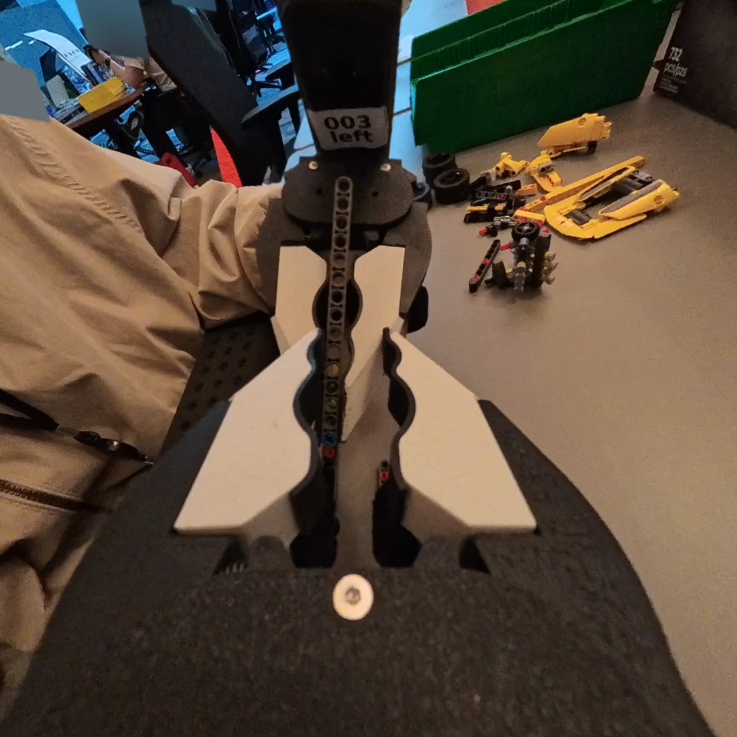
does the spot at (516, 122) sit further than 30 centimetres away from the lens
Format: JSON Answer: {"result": true}
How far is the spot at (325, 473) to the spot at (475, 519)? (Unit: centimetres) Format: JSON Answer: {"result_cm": 9.4}
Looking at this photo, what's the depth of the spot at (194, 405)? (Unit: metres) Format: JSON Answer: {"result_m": 0.316}
